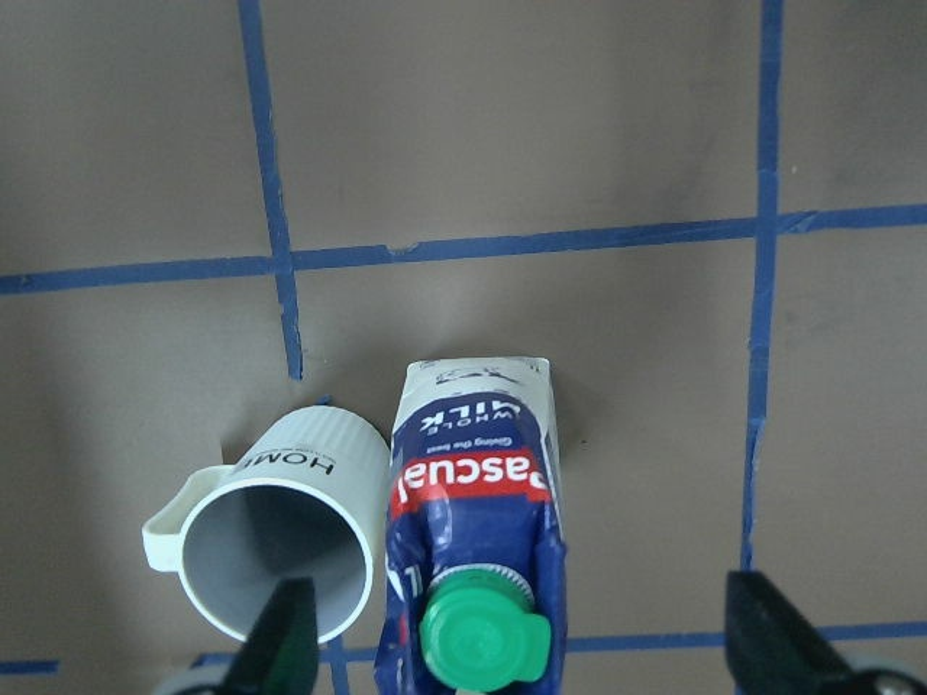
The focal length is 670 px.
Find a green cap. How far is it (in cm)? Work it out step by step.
Position in the image: (484, 640)
Edges: (420, 630), (549, 630)
Apparent size = 549 - 420 = 129 px
Actual size ≈ 3.5 cm
Distance = focal length × actual size / apparent size = 670 × 3.5 / 129 = 18.2 cm
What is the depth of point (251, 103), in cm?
32.7
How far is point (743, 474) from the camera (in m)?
0.37
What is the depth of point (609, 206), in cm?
33.5
